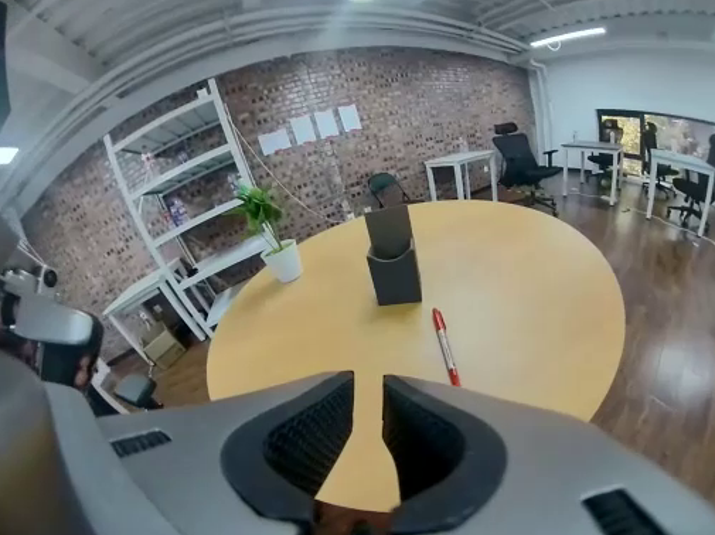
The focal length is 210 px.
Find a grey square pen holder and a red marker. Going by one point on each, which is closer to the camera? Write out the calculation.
Grey square pen holder: at (397, 279), depth ≈ 35.6 cm
Red marker: at (438, 317), depth ≈ 32.0 cm
Comparison: 32.0 < 35.6
Answer: red marker
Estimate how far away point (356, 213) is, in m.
2.454
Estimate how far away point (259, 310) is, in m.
0.494
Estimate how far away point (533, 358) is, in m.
0.215
